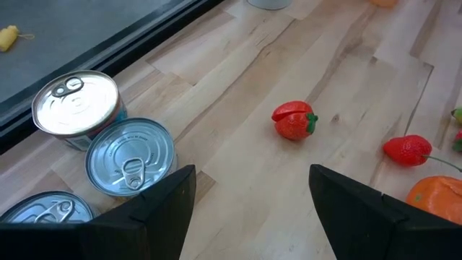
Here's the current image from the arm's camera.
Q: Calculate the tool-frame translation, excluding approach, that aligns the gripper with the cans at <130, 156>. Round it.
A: Left: 11 cm, down: 5 cm.
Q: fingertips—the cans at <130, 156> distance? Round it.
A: 17 cm.
